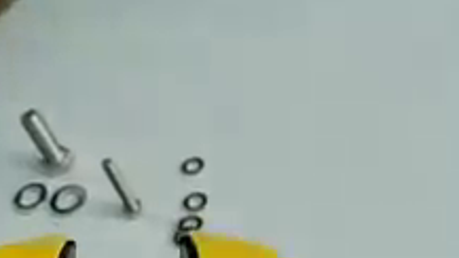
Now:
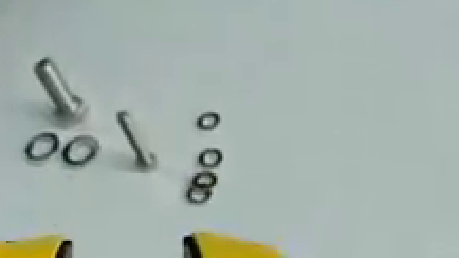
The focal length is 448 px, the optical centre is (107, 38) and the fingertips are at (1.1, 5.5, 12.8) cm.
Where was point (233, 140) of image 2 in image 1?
[218, 183]
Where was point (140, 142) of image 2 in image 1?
[126, 189]
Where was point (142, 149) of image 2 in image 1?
[128, 195]
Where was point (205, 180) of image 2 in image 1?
[191, 223]
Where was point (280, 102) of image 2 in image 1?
[262, 142]
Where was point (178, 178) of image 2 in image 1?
[164, 223]
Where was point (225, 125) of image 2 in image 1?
[209, 168]
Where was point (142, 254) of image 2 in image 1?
out of view
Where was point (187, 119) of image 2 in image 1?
[171, 165]
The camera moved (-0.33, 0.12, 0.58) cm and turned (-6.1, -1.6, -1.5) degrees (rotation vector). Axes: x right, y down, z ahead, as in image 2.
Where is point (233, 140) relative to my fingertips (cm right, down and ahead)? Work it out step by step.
Match in image 1: (218, 183)
Lens distortion: too large to triangulate
Estimated depth ~ 33.2 cm
Right of the camera ~ 9.8 cm
Down from the camera ~ 8.0 cm
Offset = (right, down, depth) - fingertips = (9.8, 8.0, 33.2) - (1.1, 5.5, 12.8) = (8.7, 2.5, 20.4) cm
Is that point where the fingertips would close? no
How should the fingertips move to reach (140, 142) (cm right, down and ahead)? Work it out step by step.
Match in image 1: (126, 189)
Lens distortion: small
Corrected for the turn = (126, 189) rotated by (6.1, 1.6, 1.5) degrees = (135, 138)
Shift in x = 135 - 140 = -5 px, too small to triangulate
Estimated depth ~ 33.1 cm
Right of the camera ~ 2.5 cm
Down from the camera ~ 7.9 cm
Offset = (right, down, depth) - fingertips = (2.5, 7.9, 33.1) - (1.1, 5.5, 12.8) = (1.4, 2.4, 20.3) cm
Is that point where the fingertips would close? no
